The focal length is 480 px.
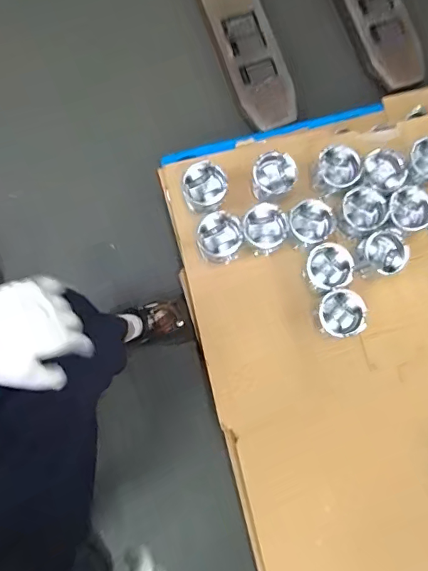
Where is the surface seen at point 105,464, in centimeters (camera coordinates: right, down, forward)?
(-27.9, 46.2, 133.0)

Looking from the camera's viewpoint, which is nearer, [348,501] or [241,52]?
[348,501]

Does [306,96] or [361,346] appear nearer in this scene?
[361,346]

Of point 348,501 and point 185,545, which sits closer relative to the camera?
point 348,501

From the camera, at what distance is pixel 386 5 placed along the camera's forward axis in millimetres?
1298

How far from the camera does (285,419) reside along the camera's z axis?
41.41 inches

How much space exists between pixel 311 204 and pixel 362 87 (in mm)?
1162

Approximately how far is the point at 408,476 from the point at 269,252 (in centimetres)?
55.6

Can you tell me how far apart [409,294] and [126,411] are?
79.6cm

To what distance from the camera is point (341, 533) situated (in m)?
1.040

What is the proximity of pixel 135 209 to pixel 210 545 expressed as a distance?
2.874 feet

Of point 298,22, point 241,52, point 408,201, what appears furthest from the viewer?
point 298,22

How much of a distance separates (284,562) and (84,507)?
0.526 meters

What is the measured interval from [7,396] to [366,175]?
0.796 m

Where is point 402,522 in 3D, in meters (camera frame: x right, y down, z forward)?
(0.395, 0.491, 1.023)

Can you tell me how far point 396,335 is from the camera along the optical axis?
1.024 m

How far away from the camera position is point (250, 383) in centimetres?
108.8

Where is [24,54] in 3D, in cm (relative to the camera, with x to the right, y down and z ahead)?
(-52.4, -64.3, 131.6)

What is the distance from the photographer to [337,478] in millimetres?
1050

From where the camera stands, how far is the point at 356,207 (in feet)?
3.265

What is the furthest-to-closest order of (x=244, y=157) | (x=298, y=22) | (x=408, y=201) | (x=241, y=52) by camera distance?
(x=298, y=22), (x=241, y=52), (x=244, y=157), (x=408, y=201)

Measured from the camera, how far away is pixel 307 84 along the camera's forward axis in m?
1.936

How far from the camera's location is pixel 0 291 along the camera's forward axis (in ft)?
1.642
